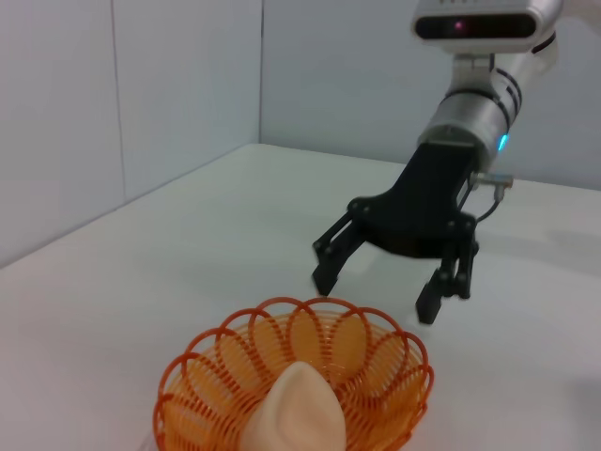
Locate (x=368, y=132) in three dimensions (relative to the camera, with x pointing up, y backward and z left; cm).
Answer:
(16.8, -99.8, -13.0)

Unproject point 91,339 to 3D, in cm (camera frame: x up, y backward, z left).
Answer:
(-9.3, -47.8, 16.8)

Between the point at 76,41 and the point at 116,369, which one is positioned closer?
the point at 116,369

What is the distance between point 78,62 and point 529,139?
684 mm

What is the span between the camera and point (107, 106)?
0.640 meters

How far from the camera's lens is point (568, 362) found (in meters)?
0.494

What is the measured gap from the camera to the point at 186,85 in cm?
77.9

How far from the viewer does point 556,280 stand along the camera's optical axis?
24.86 inches

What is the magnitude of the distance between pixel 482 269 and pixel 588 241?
199mm

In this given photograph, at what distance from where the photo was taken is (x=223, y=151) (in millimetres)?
925

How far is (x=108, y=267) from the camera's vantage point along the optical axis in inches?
23.15

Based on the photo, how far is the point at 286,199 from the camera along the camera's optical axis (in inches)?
31.36

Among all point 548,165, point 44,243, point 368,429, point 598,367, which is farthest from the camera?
point 548,165

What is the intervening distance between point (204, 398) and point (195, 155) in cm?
51.3

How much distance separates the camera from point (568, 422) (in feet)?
1.395

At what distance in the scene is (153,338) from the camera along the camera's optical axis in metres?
0.483

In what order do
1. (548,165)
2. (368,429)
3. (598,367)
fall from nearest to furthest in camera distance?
1. (368,429)
2. (598,367)
3. (548,165)

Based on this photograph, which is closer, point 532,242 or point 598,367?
point 598,367

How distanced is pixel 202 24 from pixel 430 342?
1.750 feet

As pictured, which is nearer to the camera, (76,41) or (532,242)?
(76,41)

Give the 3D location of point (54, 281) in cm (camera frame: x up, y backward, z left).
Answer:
(-5.2, -55.7, 23.1)

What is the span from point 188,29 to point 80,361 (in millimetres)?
478

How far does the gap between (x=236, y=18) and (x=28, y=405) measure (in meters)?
0.648
